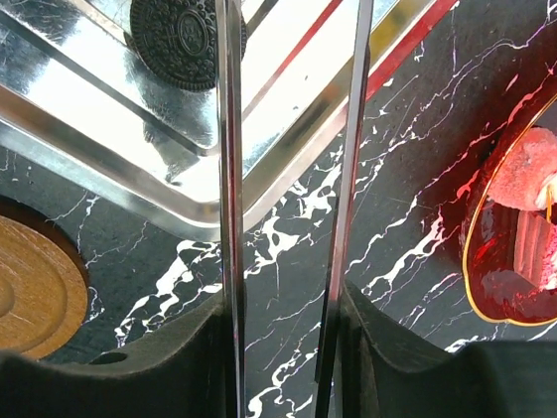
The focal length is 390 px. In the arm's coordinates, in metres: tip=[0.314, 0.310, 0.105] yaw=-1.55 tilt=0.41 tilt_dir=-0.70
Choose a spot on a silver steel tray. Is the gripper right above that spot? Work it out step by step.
Silver steel tray: at (79, 106)
Spot straight below the gripper: (248, 192)
Offset right in the image: about -0.072 m
Offset up in the image: about 0.051 m
Image right, in the arm's axes = (cos(yaw), sin(yaw)) = (cos(-1.55), sin(-1.55)) = (0.021, -1.000)
Image up, in the arm's axes = (-sin(yaw), cos(yaw)) = (1.000, 0.021)
Move = offset right * image right + offset up * image up = -0.072 * (0.021, -1.000) + 0.051 * (1.000, 0.021) = (0.049, 0.073) m
Target = tip + move = (0.314, 0.310) + (0.049, 0.073) = (0.363, 0.383) m
Distance to move = sqrt(0.049^2 + 0.073^2) = 0.088 m
Lined up (within 0.02 m)? 0.088 >= 0.02, so no
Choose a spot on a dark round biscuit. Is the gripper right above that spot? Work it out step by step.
Dark round biscuit: at (174, 32)
Spot straight below the gripper: (248, 192)
Offset right in the image: about -0.028 m
Offset up in the image: about 0.080 m
Image right, in the arm's axes = (cos(yaw), sin(yaw)) = (cos(-1.55), sin(-1.55)) = (0.021, -1.000)
Image up, in the arm's axes = (-sin(yaw), cos(yaw)) = (1.000, 0.021)
Move = offset right * image right + offset up * image up = -0.028 * (0.021, -1.000) + 0.080 * (1.000, 0.021) = (0.079, 0.030) m
Target = tip + move = (0.314, 0.310) + (0.079, 0.030) = (0.393, 0.340) m
Distance to move = sqrt(0.079^2 + 0.030^2) = 0.085 m
Lined up (within 0.02 m)? 0.085 >= 0.02, so no
